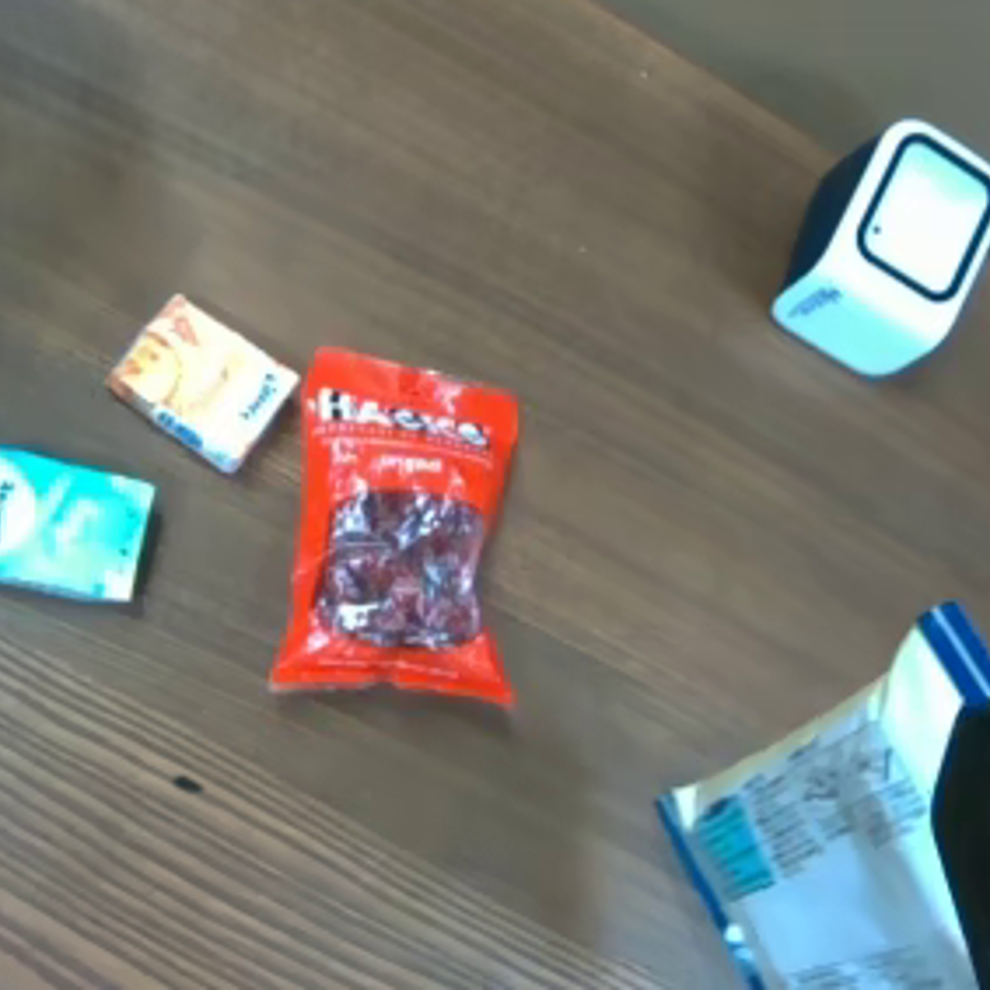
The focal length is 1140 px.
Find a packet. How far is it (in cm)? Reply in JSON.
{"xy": [407, 432], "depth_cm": 55.0}
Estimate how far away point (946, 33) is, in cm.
64.6
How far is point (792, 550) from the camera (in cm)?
62.8
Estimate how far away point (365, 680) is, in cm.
50.0
